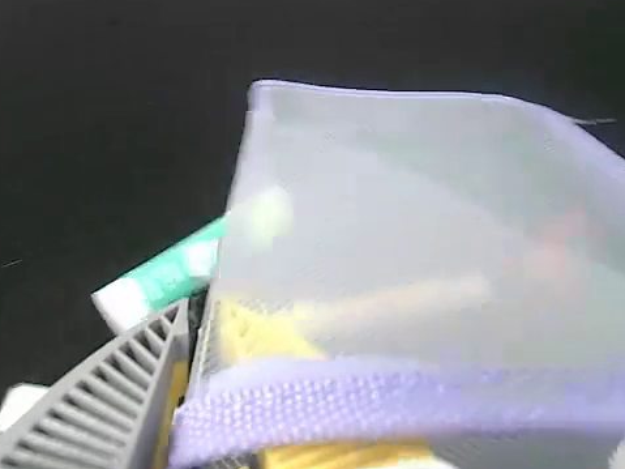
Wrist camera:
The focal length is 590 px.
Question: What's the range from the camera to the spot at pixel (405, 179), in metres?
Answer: 0.253 m, roughly.

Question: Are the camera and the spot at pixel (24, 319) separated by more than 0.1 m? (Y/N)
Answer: Y

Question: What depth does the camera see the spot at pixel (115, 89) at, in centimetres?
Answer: Roughly 33.3 cm from the viewpoint.

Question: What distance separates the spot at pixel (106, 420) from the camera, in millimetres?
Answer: Close to 92 mm.

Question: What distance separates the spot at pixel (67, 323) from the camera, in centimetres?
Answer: Looks like 24.4 cm.

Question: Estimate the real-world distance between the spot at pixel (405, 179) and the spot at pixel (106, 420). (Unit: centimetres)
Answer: My estimate is 18.4 cm.

